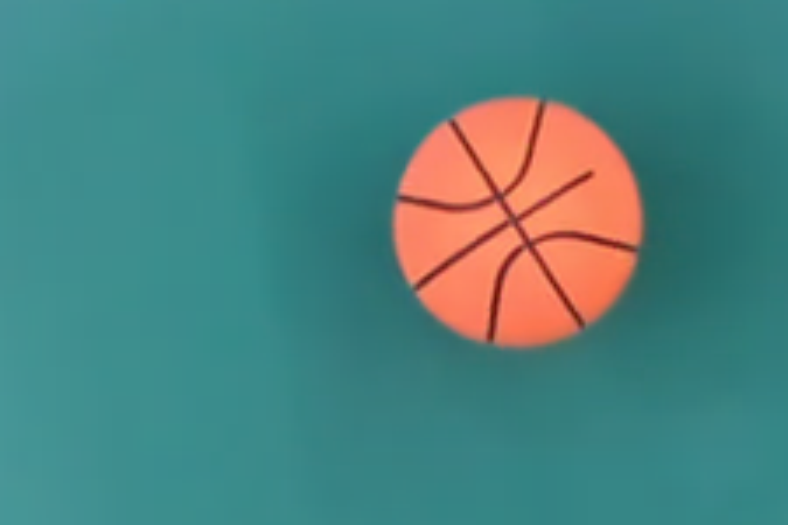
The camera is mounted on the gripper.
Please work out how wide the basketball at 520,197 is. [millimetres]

58 millimetres.

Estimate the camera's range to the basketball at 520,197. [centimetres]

36.4 centimetres.

